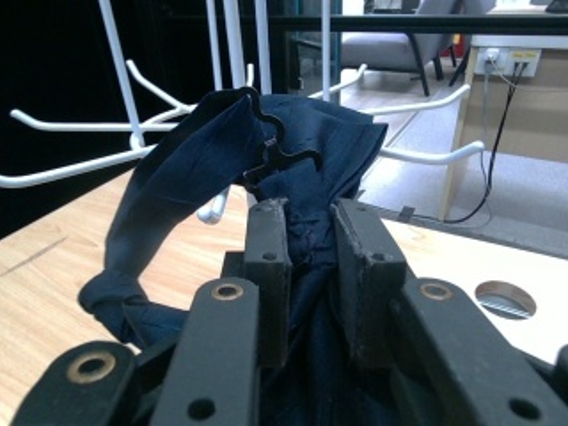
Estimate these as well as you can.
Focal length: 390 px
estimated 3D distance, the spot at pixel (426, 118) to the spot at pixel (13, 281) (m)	2.61
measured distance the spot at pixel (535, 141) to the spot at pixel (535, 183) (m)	0.64
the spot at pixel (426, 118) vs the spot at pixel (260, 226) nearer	spot at pixel (260, 226)
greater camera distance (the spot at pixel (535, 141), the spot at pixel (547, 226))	spot at pixel (547, 226)
